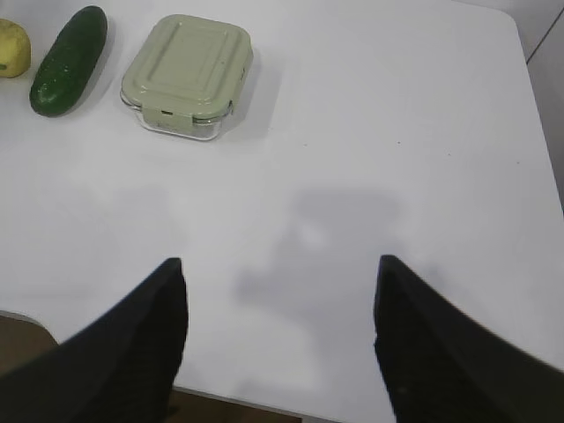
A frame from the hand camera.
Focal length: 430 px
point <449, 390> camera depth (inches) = 2.9
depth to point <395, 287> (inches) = 4.0
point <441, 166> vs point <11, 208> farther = point <441, 166>
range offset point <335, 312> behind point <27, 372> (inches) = 11.6
